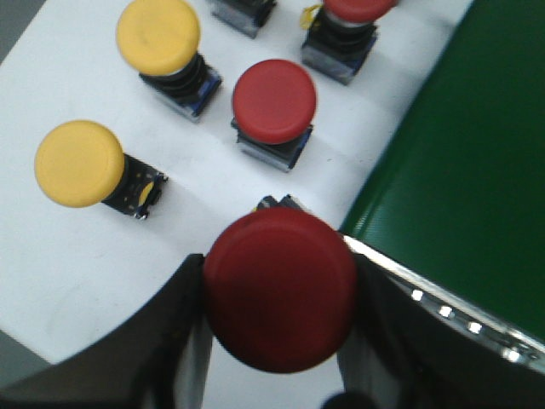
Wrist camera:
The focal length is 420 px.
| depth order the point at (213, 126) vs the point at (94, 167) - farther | The point at (213, 126). |
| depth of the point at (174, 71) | 19.3 cm. |
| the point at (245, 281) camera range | 10.0 cm. |
